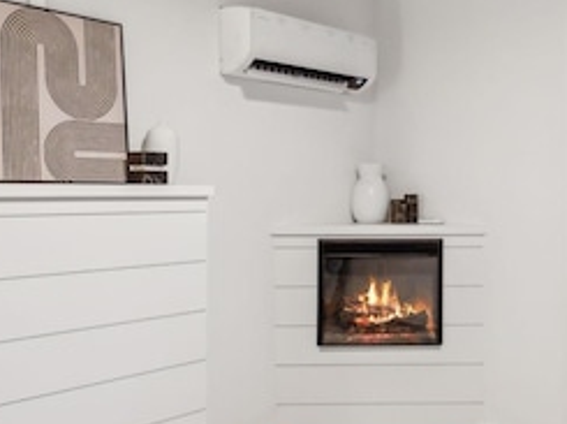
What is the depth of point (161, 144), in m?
2.688
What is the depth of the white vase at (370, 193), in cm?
345.9
